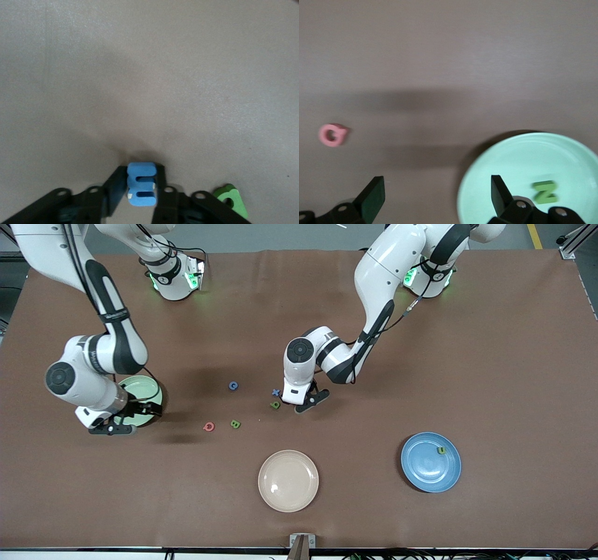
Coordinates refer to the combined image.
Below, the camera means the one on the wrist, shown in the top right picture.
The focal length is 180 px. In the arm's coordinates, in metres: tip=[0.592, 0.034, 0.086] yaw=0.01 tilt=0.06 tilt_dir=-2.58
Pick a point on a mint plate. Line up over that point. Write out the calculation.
Mint plate: at (510, 159)
Spot straight below the gripper: (444, 145)
Offset right in the picture ≈ 0.090 m
Offset up in the picture ≈ -0.018 m
Picture right, in the arm's axes = (cos(yaw), sin(yaw)) = (cos(0.01), sin(0.01)) = (1.000, 0.010)
Picture up, in the arm's axes = (-sin(yaw), cos(yaw)) = (-0.010, 1.000)
Move = offset right × picture right + offset up × picture up = 0.090 × (1.000, 0.010) + (-0.018) × (-0.010, 1.000) = (0.090, -0.017) m
Target = tip + move = (0.592, 0.034) + (0.090, -0.017) = (0.682, 0.017) m
Length of the move = √(0.090² + (-0.017)²) = 0.092 m
Lined up to begin with (within 0.02 m)? 0.092 ≥ 0.02, so no
